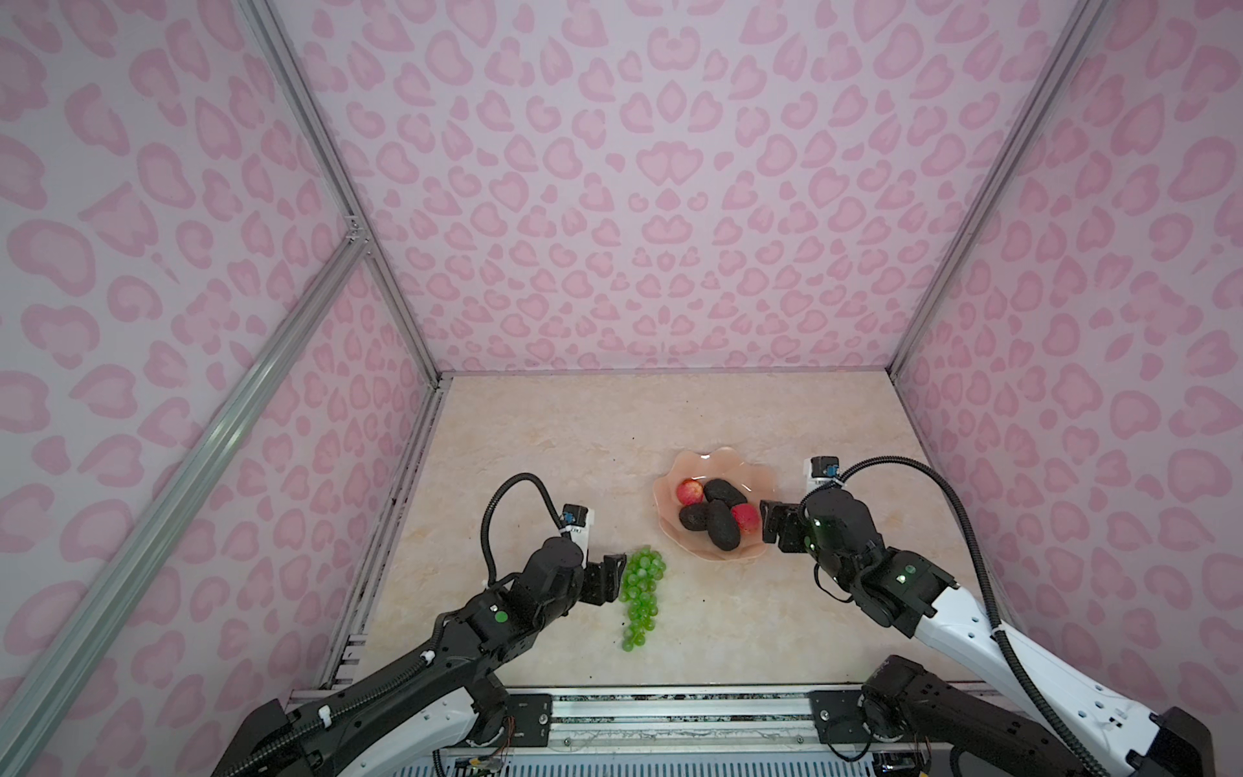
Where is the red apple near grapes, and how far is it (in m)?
(689, 491), 0.946 m
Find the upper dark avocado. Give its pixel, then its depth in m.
(693, 517), 0.916 m
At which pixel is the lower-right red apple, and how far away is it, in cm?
(748, 519), 90.0 cm
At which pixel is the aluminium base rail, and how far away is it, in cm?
(787, 720), 75.8 cm
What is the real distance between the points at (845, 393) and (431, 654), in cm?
104.9
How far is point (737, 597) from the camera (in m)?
0.874
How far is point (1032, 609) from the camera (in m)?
0.859
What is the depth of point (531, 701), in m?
0.762
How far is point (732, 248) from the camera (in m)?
1.020
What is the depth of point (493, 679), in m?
0.678
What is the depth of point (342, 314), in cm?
93.0
